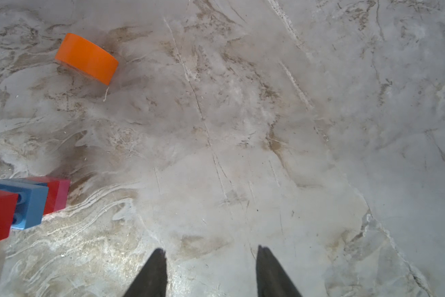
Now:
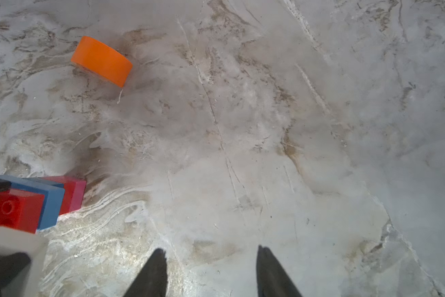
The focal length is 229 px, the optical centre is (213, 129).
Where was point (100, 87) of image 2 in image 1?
[86, 85]
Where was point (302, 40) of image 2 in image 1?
[286, 38]
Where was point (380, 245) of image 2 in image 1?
[361, 234]
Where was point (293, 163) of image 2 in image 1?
[278, 158]
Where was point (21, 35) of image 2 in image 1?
[2, 32]
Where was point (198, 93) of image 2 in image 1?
[185, 90]
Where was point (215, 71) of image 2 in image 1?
[202, 68]
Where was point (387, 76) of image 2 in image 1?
[365, 73]
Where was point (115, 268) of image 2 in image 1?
[103, 266]
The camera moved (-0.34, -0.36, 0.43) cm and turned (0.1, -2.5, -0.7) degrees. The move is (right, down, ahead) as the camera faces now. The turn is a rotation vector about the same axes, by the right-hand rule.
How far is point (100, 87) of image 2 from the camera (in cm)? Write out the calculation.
In image 1: (86, 85)
Lens distortion: small
Without the rotation = (86, 85) rotated by (-0.1, 2.5, 0.7) degrees = (99, 85)
Shift in y = 85 - 87 = -2 px, too small to triangulate
Depth ≈ 29.0 cm
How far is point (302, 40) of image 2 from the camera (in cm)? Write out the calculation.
In image 1: (286, 38)
Lens distortion: small, but non-square pixels can throw off triangulation
Depth ≈ 28.6 cm
